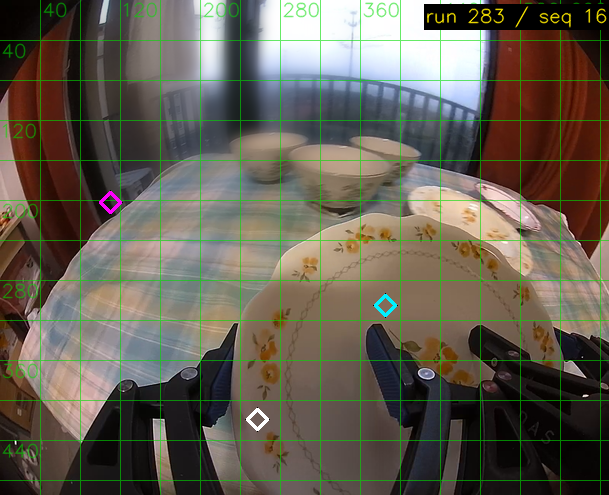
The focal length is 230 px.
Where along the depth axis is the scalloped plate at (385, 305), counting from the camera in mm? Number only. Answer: 135
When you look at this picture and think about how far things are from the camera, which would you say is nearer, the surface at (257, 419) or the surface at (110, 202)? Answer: surface at (257, 419)
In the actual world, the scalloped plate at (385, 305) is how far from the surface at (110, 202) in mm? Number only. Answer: 1281
